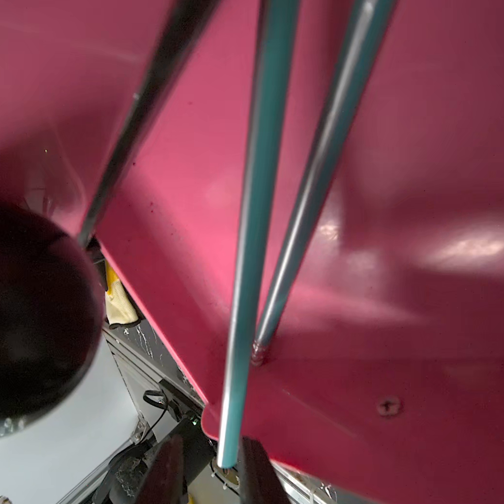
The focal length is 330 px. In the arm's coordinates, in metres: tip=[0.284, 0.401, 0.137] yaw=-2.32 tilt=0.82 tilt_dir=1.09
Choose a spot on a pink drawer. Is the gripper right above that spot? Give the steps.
Pink drawer: pixel (465, 178)
Going straight down, the gripper lands at: (315, 349)
Offset right in the image ≈ 0.021 m
Offset up in the image ≈ 0.073 m
Image right, in the arm's axes = (cos(yaw), sin(yaw)) = (cos(-2.32), sin(-2.32)) = (-0.681, -0.732)
Image up, in the arm's axes = (-sin(yaw), cos(yaw)) = (0.732, -0.681)
Move = offset right × image right + offset up × image up = 0.021 × (-0.681, -0.732) + 0.073 × (0.732, -0.681) = (0.039, -0.065) m
Target = tip + move = (0.284, 0.401) + (0.039, -0.065) = (0.323, 0.336) m
Distance to move = √(0.039² + (-0.065)²) = 0.076 m
Lined up (within 0.02 m)? 0.076 ≥ 0.02, so no
